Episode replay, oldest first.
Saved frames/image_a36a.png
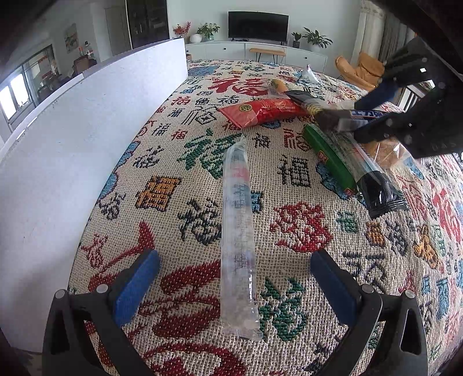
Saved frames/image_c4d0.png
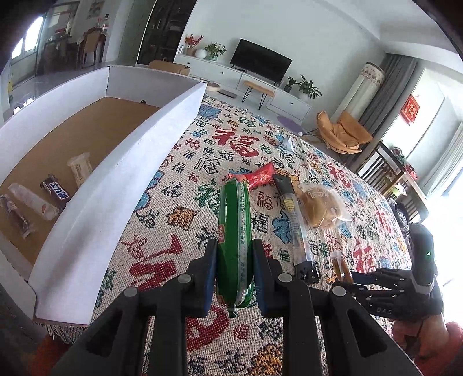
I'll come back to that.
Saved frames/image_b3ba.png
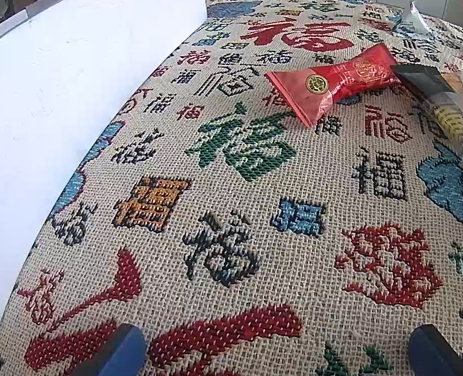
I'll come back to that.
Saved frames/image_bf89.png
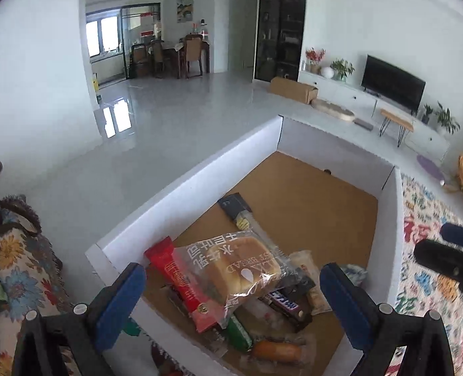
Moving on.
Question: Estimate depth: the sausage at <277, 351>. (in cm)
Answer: 16.9 centimeters

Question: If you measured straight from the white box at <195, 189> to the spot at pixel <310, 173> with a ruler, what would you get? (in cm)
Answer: 27.4 centimeters

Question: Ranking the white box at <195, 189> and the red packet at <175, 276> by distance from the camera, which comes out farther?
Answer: the white box

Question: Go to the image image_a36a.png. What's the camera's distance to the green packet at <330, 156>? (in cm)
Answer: 14.4 centimeters

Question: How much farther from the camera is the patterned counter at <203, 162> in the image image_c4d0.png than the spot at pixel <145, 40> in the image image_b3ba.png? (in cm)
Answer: 8.0 centimeters

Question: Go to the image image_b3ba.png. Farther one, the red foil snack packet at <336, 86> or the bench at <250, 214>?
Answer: the red foil snack packet

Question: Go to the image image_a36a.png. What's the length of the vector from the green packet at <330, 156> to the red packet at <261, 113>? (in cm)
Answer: 8.5 centimeters

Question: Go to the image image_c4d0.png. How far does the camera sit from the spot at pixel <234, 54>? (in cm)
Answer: 211.8 centimeters

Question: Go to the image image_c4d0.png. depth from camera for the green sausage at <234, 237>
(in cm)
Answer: 10.7 centimeters

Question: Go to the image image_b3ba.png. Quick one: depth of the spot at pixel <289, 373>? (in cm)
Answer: 9.2 centimeters

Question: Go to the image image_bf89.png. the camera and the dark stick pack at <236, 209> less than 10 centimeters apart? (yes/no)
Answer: no

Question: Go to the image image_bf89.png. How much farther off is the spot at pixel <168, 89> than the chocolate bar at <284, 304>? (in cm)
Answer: 278.2 centimeters

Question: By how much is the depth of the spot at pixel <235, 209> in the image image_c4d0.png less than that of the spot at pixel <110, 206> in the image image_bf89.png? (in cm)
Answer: 99.5 centimeters

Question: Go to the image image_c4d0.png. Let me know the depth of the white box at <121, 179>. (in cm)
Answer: 14.3 centimeters

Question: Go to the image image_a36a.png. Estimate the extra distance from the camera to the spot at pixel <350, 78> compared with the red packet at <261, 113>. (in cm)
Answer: 102.1 centimeters

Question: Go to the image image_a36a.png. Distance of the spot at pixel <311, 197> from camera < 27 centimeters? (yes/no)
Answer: yes

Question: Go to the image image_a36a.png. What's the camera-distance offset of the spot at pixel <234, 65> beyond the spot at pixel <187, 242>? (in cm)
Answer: 27.0 centimeters

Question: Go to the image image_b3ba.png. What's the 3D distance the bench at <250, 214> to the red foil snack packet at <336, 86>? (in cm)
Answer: 10.4 centimeters

